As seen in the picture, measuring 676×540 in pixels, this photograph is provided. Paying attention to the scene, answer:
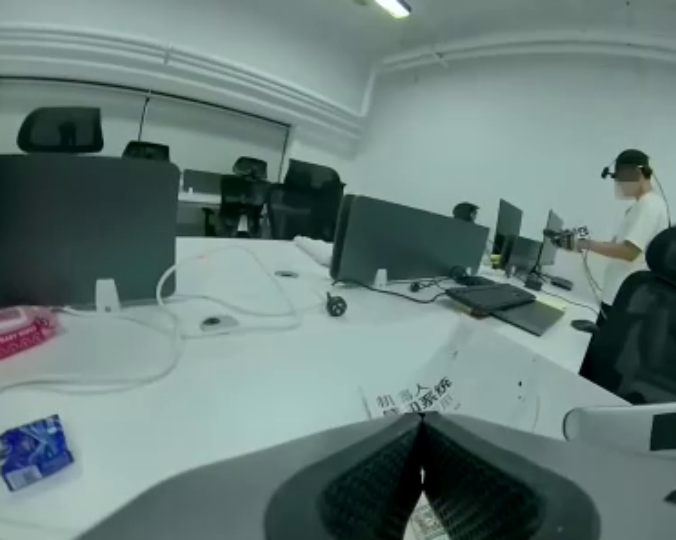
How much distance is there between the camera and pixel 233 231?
276.8 centimetres

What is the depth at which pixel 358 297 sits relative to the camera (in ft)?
2.335

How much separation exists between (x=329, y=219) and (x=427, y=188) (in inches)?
67.97

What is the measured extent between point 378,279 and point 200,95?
3301 mm

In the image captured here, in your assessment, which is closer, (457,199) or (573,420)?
(573,420)

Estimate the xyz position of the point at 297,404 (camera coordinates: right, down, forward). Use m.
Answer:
(-0.055, 0.160, 0.320)

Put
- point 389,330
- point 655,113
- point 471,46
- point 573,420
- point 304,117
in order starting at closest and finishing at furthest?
point 573,420 → point 389,330 → point 655,113 → point 471,46 → point 304,117

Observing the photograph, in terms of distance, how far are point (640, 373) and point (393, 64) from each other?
388.5 cm

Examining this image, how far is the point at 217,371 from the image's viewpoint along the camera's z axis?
0.361 m

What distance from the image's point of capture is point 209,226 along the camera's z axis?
2.854 meters

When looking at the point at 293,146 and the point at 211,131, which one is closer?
the point at 211,131

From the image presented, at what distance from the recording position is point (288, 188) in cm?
146.4

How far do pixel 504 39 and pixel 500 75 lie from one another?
415 mm

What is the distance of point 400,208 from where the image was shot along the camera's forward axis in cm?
76.1

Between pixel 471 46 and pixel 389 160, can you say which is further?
pixel 389 160

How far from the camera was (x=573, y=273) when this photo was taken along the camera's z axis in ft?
5.376

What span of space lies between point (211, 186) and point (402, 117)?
239.7 cm

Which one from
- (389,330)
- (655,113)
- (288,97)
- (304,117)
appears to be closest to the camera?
(389,330)

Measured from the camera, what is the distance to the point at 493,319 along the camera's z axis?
0.678 m

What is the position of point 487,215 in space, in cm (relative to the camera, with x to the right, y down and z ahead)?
(141.0, -54.8, 234.5)

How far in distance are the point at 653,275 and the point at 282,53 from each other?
3675mm

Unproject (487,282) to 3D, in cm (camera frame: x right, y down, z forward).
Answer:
(60.4, 5.0, 100.3)

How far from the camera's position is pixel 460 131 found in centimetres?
255.7
